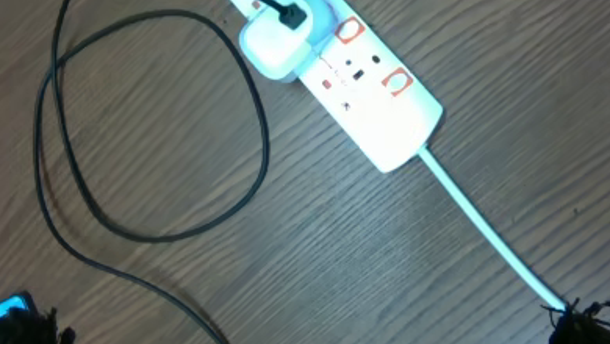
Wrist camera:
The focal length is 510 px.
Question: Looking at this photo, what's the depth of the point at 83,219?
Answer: The point at 83,219 has a depth from the camera of 18.5 inches.

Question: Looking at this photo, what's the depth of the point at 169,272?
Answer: The point at 169,272 has a depth from the camera of 17.7 inches.

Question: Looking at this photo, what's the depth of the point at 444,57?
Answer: The point at 444,57 has a depth from the camera of 15.3 inches.

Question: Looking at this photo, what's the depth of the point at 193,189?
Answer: The point at 193,189 has a depth from the camera of 17.4 inches.

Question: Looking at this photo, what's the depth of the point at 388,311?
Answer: The point at 388,311 has a depth from the camera of 15.9 inches.

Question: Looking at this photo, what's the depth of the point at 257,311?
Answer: The point at 257,311 has a depth from the camera of 17.0 inches.

